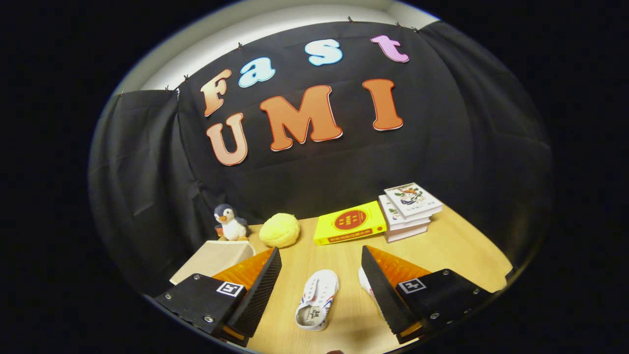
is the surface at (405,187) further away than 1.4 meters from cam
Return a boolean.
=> false
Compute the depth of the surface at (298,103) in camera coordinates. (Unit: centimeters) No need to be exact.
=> about 71 centimeters
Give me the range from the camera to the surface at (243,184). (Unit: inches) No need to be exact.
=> about 36 inches
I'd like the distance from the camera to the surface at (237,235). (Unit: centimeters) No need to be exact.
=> about 66 centimeters
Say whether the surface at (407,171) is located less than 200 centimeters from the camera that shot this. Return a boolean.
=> true
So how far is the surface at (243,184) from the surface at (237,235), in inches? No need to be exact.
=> about 15 inches
